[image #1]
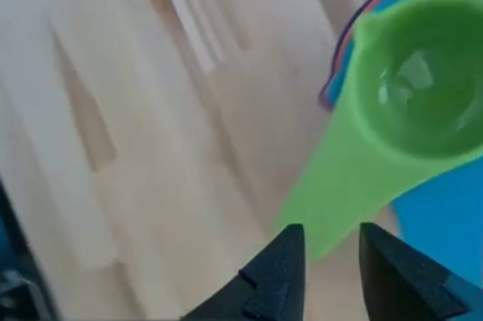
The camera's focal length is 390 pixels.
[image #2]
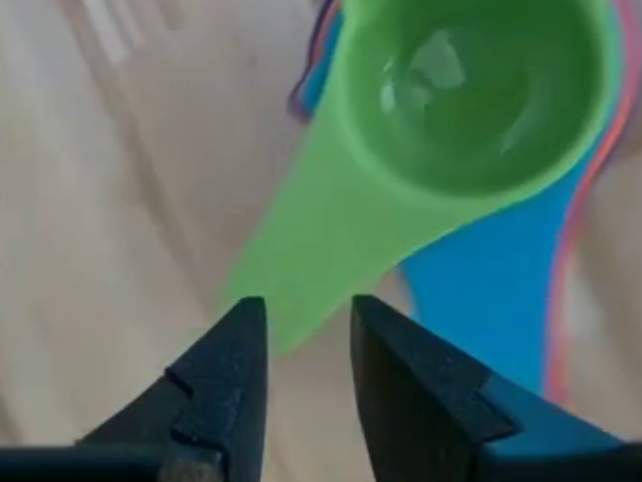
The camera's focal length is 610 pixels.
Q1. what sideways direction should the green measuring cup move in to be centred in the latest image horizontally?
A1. left

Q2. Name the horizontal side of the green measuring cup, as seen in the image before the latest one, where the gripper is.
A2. left

